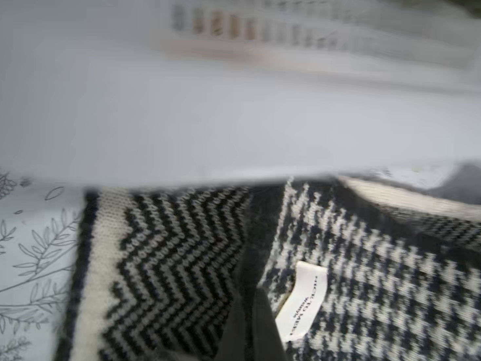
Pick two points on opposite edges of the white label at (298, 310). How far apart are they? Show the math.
Real size: about 5.2 cm
Edges: (286, 342), (316, 265)
Size in the image = sqrt((316 - 286)^2 + (342 - 265)^2) = 83 px
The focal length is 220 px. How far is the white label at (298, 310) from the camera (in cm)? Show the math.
Depth = focal length * real size / size in the image = 220 * 5.2 / 83 = 13.8 cm
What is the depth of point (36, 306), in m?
0.115
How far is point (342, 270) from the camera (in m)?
0.146
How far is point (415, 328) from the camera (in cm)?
15.1
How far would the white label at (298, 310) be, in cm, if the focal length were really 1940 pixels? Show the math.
Depth = focal length * real size / size in the image = 1940 * 5.2 / 83 = 121.5 cm
